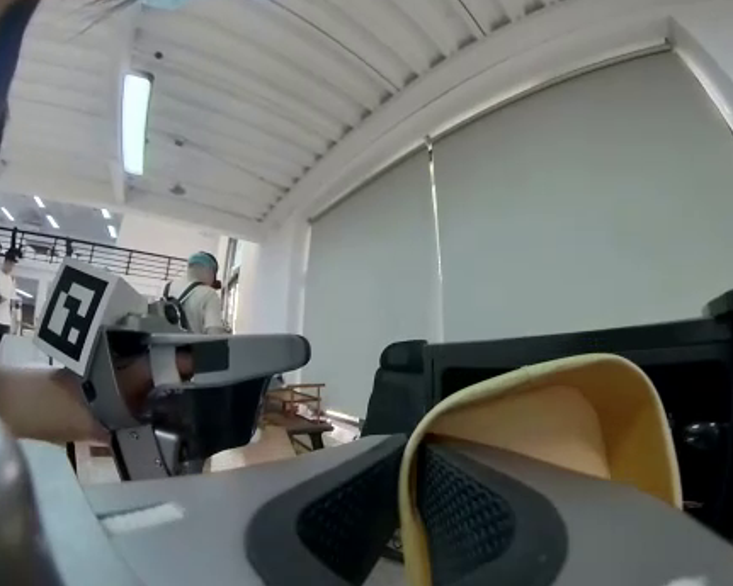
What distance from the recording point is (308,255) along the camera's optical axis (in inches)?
117.17

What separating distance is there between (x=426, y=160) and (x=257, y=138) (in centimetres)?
158.2

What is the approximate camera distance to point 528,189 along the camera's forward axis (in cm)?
119.1

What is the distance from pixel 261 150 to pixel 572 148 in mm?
2592

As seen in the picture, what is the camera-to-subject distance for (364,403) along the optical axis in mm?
1918

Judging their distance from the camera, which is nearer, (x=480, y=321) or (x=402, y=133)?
(x=480, y=321)

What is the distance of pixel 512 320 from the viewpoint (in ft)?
3.855

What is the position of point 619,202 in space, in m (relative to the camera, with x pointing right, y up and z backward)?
(1.139, 0.450, -0.811)

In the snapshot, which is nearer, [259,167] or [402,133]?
[402,133]

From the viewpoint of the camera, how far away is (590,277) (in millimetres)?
899

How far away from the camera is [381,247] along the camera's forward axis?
2032 millimetres

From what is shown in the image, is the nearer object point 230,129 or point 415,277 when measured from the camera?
point 415,277

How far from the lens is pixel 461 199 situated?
1.526 m

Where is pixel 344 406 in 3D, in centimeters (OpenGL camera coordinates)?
(-21.1, -96.9, -210.4)

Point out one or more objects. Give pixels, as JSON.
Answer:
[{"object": "container", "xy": [556, 435]}]

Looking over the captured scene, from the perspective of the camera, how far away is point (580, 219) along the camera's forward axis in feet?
3.145

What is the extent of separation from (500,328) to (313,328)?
1895mm

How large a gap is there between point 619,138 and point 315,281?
2.720 meters
